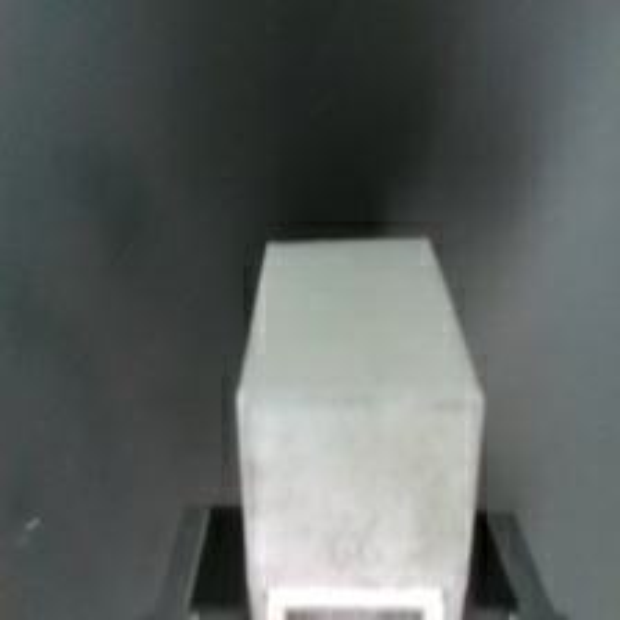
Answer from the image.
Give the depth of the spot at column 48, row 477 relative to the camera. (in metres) 0.13 m
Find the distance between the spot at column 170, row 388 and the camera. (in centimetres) 12 cm
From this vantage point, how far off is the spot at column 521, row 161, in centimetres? 11 cm
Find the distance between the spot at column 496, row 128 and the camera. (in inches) 4 in
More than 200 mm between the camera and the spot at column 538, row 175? no
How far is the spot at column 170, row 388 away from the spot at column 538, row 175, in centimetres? 10 cm
